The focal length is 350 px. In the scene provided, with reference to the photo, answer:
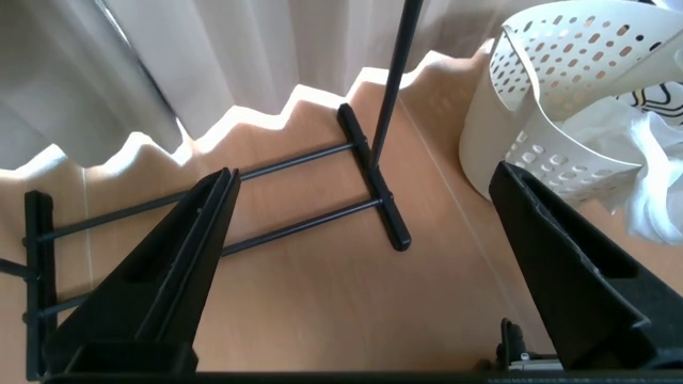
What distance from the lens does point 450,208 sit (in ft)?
2.763

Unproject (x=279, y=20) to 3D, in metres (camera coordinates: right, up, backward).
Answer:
(-0.122, 0.346, -0.709)

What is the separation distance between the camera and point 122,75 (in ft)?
2.054

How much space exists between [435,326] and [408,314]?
0.061 meters

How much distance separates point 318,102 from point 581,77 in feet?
2.118

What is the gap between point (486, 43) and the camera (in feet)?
3.156

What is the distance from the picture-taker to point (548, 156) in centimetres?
59.3

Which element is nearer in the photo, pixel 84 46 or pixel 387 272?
pixel 84 46

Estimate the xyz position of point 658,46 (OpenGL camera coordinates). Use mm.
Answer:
(640, 290, -701)

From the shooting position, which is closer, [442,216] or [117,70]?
[117,70]

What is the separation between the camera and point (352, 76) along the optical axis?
909 mm

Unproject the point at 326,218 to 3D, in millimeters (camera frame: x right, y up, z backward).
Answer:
(-31, -61, -804)

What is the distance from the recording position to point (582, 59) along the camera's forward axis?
2.615ft

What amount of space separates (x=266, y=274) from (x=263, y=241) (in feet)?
0.238

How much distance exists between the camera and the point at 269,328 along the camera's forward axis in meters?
0.712

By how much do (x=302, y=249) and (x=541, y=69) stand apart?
0.709 metres

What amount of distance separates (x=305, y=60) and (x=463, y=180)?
48.7 cm

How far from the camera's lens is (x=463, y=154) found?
2.773 feet

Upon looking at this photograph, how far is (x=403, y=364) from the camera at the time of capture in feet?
2.248

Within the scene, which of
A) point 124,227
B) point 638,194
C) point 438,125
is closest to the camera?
point 638,194

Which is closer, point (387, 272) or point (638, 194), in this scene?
point (638, 194)

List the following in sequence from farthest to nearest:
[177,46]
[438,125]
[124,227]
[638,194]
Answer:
[438,125] > [124,227] > [177,46] > [638,194]

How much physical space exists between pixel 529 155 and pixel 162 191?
31.27 inches
